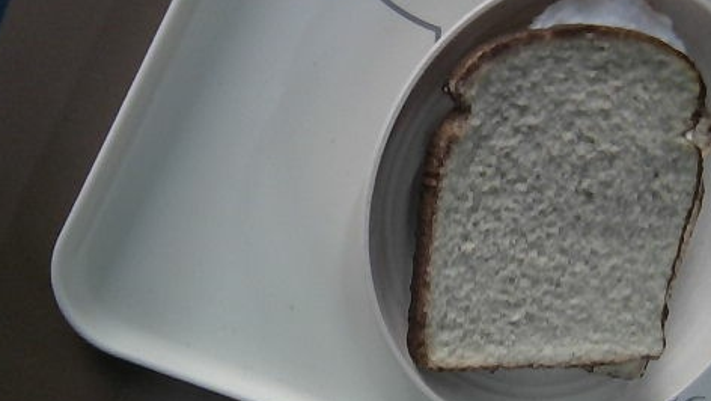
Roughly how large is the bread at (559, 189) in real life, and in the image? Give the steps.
Real size ≈ 11.8 cm
Endpoints: (546, 367), (572, 25)
Apparent size = √((572 − 546)² + (367 − 25)²) = 343 px
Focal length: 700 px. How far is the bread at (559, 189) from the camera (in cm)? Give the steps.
Distance from the camera = focal length × real size ÷ apparent size = 700 × 11.8 ÷ 343 = 24.1 cm
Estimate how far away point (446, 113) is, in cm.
23.9
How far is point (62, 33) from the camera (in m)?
0.206
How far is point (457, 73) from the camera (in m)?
0.225
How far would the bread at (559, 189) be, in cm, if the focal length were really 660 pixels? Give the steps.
Distance from the camera = focal length × real size ÷ apparent size = 660 × 11.8 ÷ 343 = 22.7 cm
